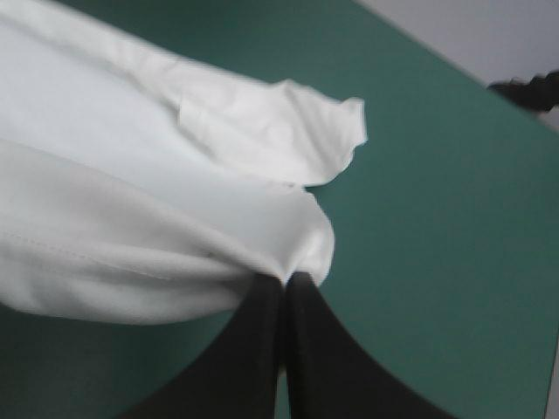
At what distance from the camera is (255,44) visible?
0.545 meters

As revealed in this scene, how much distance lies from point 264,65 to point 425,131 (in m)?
0.229

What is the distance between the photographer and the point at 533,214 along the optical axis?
1.876 ft

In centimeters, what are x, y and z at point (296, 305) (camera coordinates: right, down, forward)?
(0.4, 2.6, 9.7)

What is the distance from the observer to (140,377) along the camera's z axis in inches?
15.23

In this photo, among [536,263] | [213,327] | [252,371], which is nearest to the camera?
[252,371]

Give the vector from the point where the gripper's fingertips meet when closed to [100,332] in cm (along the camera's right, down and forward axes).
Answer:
(-16.2, 9.6, 26.9)

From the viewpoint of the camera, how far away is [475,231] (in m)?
0.538

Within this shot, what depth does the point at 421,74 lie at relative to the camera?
607 millimetres

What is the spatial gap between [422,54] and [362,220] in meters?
0.281

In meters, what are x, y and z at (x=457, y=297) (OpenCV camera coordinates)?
(0.206, 0.124, 0.501)

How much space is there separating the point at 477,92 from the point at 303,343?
0.633m

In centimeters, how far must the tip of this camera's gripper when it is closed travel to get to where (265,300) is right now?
2.5

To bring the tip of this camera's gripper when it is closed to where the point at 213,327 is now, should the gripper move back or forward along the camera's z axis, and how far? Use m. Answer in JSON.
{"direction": "forward", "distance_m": 0.296}

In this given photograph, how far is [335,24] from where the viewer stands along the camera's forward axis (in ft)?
1.950

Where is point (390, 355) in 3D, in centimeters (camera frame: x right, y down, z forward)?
(11.8, 17.5, 45.7)

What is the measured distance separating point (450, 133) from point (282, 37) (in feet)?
0.841

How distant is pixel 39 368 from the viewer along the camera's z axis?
370mm

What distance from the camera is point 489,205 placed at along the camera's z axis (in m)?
0.557

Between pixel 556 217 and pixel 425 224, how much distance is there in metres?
0.201

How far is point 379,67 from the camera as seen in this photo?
590mm

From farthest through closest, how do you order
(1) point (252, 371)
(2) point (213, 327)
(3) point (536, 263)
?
1. (3) point (536, 263)
2. (2) point (213, 327)
3. (1) point (252, 371)

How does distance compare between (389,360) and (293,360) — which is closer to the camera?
(293,360)

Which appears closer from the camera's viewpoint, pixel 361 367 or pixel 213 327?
pixel 361 367

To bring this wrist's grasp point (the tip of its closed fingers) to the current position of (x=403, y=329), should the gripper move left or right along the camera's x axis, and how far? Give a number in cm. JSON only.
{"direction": "right", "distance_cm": 13.4}

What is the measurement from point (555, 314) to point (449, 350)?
0.525ft

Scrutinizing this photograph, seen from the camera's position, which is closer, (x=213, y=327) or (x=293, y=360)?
(x=293, y=360)
